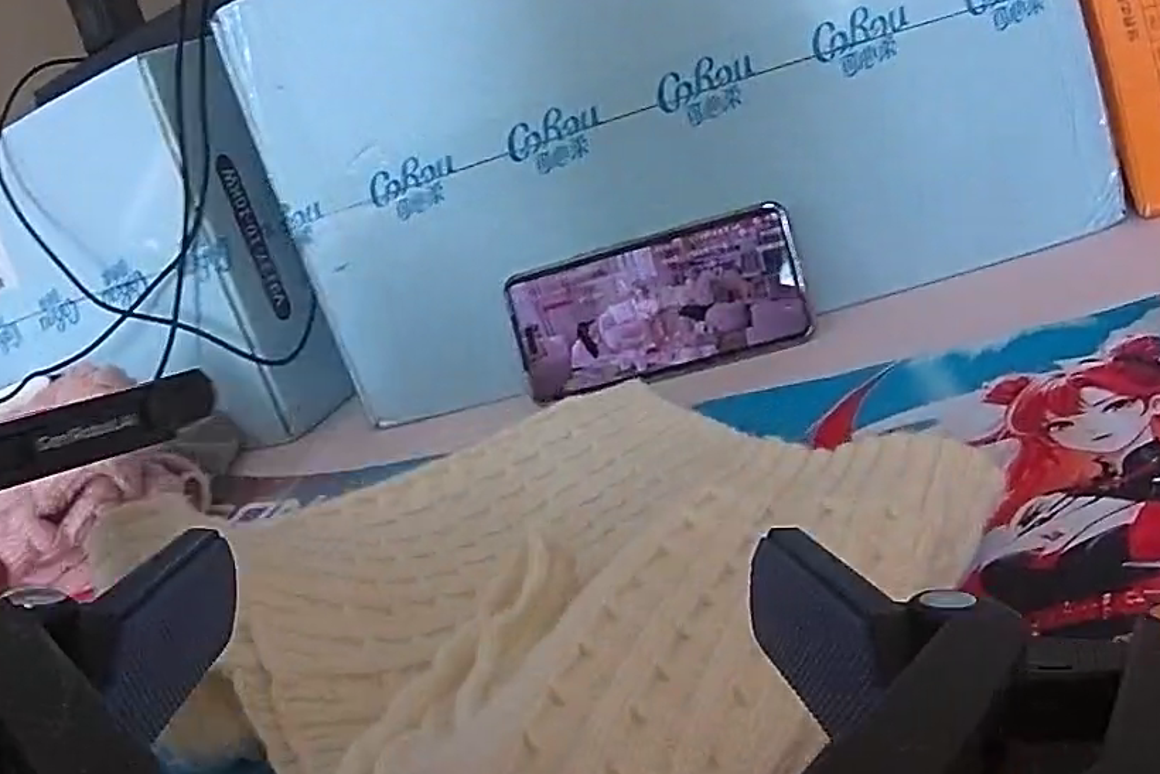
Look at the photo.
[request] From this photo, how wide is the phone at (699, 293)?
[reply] 7.3cm
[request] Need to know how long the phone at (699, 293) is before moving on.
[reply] 16.5cm
